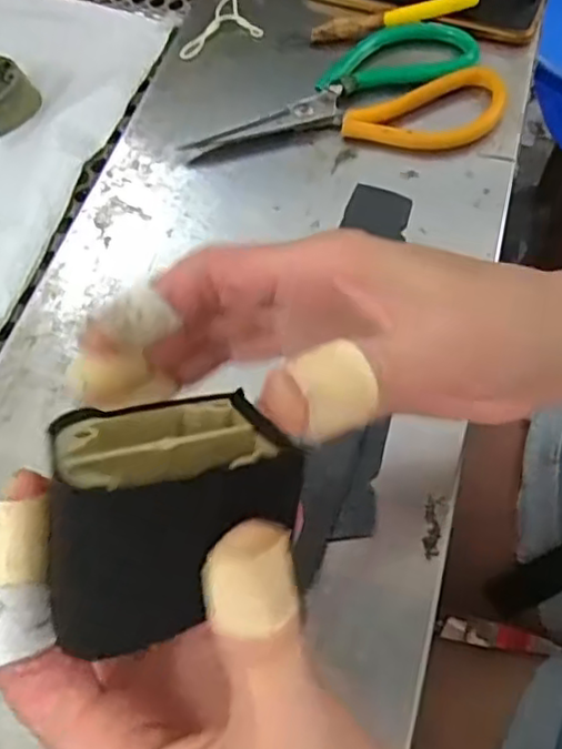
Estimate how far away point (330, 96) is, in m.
0.430
